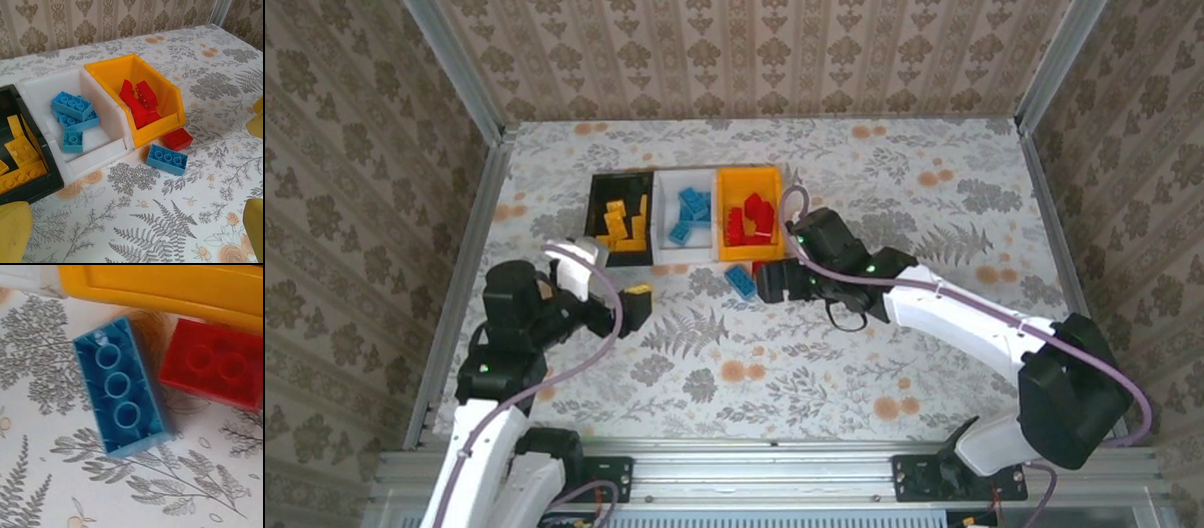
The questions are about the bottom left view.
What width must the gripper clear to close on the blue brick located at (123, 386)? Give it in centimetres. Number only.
3.3
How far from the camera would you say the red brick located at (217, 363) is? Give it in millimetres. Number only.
204
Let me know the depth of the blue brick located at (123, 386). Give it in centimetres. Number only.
22.1
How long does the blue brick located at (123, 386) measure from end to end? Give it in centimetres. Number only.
6.6
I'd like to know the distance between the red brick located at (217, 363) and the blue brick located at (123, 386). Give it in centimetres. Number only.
5.0
